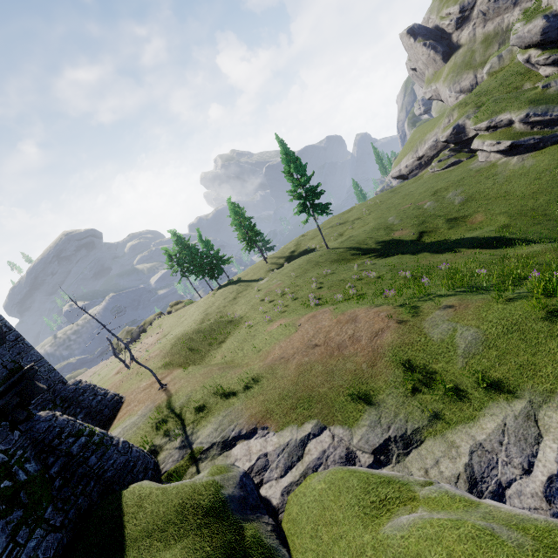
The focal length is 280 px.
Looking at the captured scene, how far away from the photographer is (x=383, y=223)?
3772 cm

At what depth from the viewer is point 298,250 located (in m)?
50.2

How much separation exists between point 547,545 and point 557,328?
22.7ft

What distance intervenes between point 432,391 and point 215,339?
1907cm

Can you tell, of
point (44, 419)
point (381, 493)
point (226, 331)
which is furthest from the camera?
point (226, 331)

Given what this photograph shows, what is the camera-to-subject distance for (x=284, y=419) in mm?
11844

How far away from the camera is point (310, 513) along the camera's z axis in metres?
8.04

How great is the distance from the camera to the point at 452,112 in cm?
4603

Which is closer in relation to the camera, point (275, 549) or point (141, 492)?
point (275, 549)

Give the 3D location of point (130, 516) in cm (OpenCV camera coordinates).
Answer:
(-479, 765, 898)

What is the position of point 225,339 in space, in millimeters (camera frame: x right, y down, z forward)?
(-4763, 5382, 24781)

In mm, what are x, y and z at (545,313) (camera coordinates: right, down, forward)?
(8965, 1159, 9391)

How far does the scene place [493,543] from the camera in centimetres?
453

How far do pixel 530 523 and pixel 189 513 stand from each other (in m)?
8.49

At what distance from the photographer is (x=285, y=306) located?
24656 millimetres

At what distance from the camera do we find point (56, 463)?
989cm

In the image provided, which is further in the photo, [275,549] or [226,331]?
[226,331]

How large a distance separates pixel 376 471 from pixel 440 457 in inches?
86.8

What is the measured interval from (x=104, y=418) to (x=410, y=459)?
62.6 feet

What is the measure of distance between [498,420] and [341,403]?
5.17 meters

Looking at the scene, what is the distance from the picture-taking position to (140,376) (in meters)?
22.7

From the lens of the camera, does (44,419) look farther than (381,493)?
Yes

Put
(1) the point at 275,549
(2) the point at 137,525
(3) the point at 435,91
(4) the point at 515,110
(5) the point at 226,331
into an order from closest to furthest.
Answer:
(1) the point at 275,549 < (2) the point at 137,525 < (5) the point at 226,331 < (4) the point at 515,110 < (3) the point at 435,91
